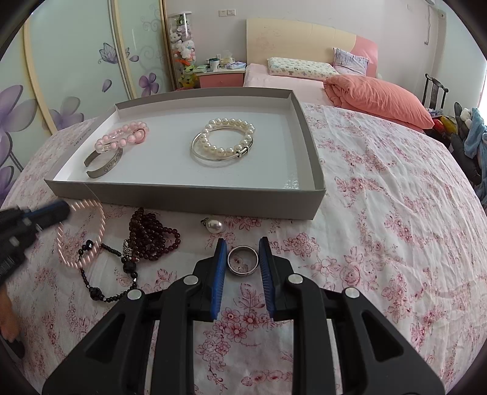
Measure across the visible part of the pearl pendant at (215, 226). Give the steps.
Physical size ≈ 1.4 cm
Edges: (207, 217), (220, 232)
Apparent size = sqrt((220 - 207)^2 + (232 - 217)^2) = 20 px
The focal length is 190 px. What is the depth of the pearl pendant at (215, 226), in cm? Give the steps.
Distance from the camera = focal length * physical size / apparent size = 190 * 1.4 / 20 = 13.3 cm
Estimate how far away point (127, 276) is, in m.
0.114
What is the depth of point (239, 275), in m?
0.117
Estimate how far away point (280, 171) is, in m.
0.177
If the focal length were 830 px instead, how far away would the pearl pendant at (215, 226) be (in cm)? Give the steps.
Distance from the camera = focal length * physical size / apparent size = 830 * 1.4 / 20 = 58.1 cm
